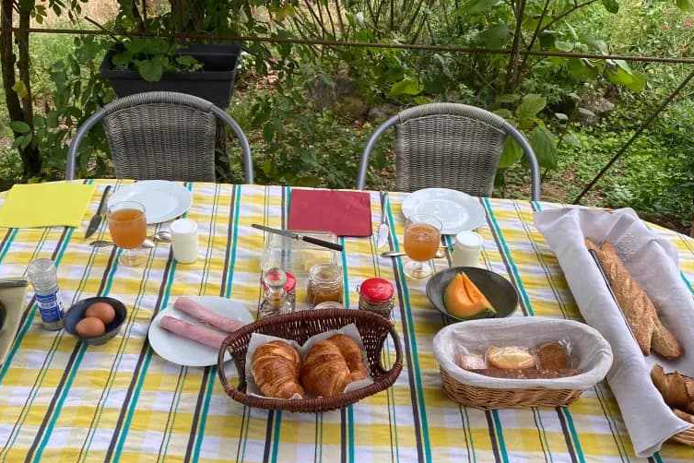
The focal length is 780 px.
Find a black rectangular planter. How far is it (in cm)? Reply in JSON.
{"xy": [182, 81], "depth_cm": 270.3}
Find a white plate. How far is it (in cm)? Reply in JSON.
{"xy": [187, 345], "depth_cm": 149.6}
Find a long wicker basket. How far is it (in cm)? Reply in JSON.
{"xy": [300, 334], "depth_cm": 144.5}
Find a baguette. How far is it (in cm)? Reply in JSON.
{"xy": [636, 305], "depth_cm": 153.7}
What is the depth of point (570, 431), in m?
1.366
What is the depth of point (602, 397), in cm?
143.5
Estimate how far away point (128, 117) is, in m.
2.310
